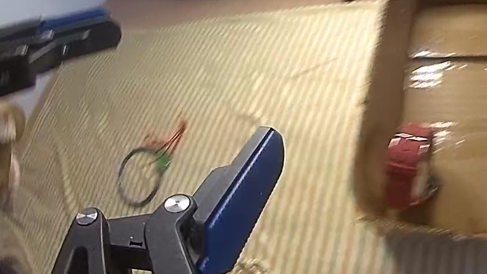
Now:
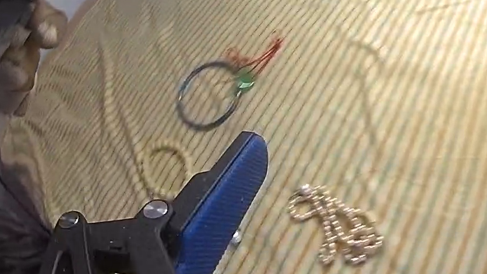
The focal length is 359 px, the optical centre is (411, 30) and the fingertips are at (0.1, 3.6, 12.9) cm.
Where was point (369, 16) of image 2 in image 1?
[252, 87]
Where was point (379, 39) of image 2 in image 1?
[260, 109]
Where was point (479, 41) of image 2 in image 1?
[344, 95]
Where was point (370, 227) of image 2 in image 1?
[265, 273]
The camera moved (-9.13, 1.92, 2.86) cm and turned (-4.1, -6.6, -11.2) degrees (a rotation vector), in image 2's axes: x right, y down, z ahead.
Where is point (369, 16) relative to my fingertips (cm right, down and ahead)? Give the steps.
Match in image 1: (252, 87)
Lens distortion: too large to triangulate
Depth by eye ≈ 33.8 cm
Right of the camera = (x - centre x) * depth / focal length = (369 - 411) * 33.8 / 359 = -4.0 cm
Down from the camera = (y - centre y) * depth / focal length = (16 - 30) * 33.8 / 359 = -1.3 cm
Offset = (right, down, depth) - fingertips = (-4.0, -1.3, 33.8) - (0.1, 3.6, 12.9) = (-4.1, -4.9, 20.9) cm
Between the fingers? no
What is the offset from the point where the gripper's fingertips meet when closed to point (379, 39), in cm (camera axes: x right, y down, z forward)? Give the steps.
Match in image 1: (260, 109)
Lens distortion: too large to triangulate
Depth by eye ≈ 31.7 cm
Right of the camera = (x - centre x) * depth / focal length = (379 - 411) * 31.7 / 359 = -2.8 cm
Down from the camera = (y - centre y) * depth / focal length = (39 - 30) * 31.7 / 359 = 0.8 cm
Offset = (right, down, depth) - fingertips = (-2.8, 0.8, 31.7) - (0.1, 3.6, 12.9) = (-2.9, -2.8, 18.8) cm
Between the fingers? no
